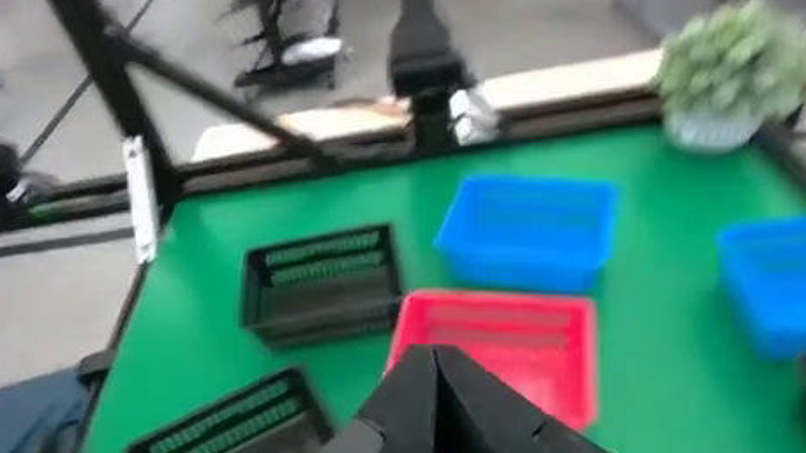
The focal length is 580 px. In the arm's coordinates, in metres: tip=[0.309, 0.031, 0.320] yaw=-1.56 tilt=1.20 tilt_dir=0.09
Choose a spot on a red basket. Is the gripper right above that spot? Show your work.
Red basket: at (522, 334)
Where the gripper would land: below the picture
Error right in the picture ≈ 0.057 m
Error up in the picture ≈ 0.255 m
Picture right, in the arm's axes = (cos(yaw), sin(yaw)) = (cos(-1.56), sin(-1.56)) = (0.011, -1.000)
Picture up, in the arm's axes = (-sin(yaw), cos(yaw)) = (1.000, 0.011)
Move = error right × picture right + error up × picture up = 0.057 × (0.011, -1.000) + 0.255 × (1.000, 0.011) = (0.256, -0.054) m
Target = tip + move = (0.309, 0.031) + (0.256, -0.054) = (0.565, -0.023) m
Length of the move = √(0.256² + (-0.054)²) = 0.262 m
Lined up (within 0.02 m)? 0.262 ≥ 0.02, so no
